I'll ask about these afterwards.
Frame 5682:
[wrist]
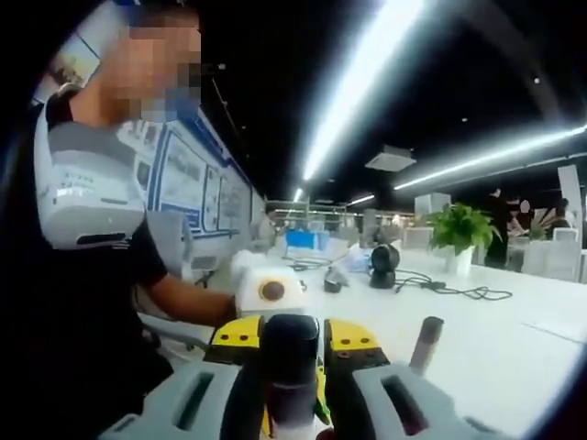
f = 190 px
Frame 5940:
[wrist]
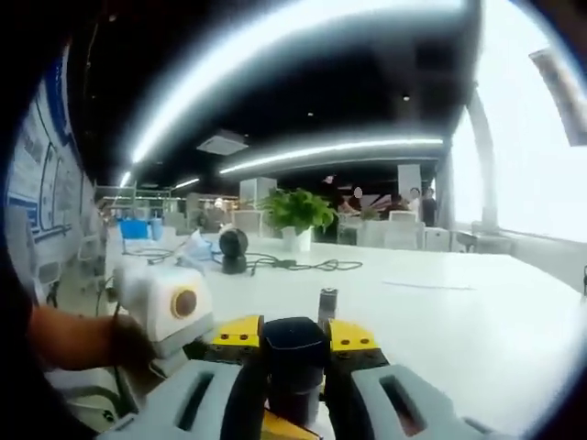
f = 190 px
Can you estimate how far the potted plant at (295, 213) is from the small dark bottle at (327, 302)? 0.68 m
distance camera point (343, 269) 0.67 m
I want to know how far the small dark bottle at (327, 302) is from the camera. 0.25 m
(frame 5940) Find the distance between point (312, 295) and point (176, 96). 3.10 m
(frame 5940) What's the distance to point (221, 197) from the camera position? 5.13 m
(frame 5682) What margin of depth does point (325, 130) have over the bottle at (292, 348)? 2.92 m
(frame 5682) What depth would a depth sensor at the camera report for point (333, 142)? 3.44 m
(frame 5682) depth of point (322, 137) 3.25 m
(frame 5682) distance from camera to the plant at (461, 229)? 0.60 m
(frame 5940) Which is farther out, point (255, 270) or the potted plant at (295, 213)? the potted plant at (295, 213)
